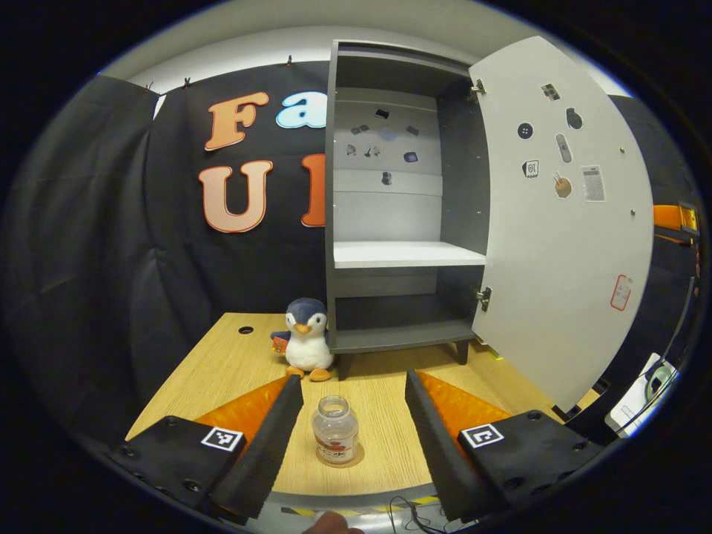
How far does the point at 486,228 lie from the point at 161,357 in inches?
49.13

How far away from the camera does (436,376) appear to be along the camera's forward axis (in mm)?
508

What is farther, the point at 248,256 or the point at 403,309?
the point at 248,256

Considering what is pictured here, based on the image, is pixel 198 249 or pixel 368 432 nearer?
pixel 368 432

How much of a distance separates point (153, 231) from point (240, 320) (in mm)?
560

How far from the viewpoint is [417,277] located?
727mm

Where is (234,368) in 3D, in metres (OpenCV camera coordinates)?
(-0.322, 0.307, 0.513)

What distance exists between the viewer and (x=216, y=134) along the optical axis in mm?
689

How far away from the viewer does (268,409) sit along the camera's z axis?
9.4 cm

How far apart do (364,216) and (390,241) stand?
0.384 feet

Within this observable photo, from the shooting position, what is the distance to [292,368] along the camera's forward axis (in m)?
0.509

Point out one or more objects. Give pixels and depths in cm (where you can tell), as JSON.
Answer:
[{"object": "wooden table", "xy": [225, 371], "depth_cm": 49.0}, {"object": "small clear bottle", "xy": [335, 430]}, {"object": "round coaster", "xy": [351, 460]}, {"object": "plush penguin", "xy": [306, 338], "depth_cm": 50.4}, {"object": "grey cabinet", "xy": [395, 215], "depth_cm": 69.6}]

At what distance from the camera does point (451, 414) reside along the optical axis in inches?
3.34

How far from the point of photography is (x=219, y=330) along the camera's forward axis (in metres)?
0.700

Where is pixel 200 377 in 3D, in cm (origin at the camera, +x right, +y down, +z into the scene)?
(-40.1, 32.4, 44.6)

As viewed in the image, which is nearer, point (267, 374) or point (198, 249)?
point (267, 374)

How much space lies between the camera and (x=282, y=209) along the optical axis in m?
0.794

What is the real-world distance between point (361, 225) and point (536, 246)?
493 millimetres
